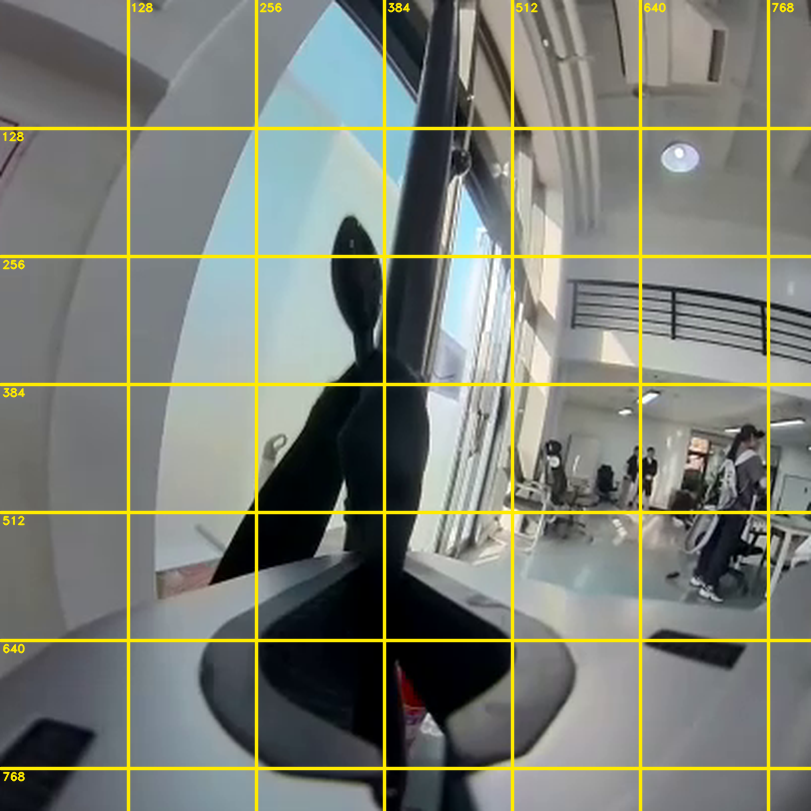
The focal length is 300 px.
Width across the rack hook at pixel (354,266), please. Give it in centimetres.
It measures about 1.9 cm.

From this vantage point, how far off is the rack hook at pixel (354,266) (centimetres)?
That's 10.9 cm.

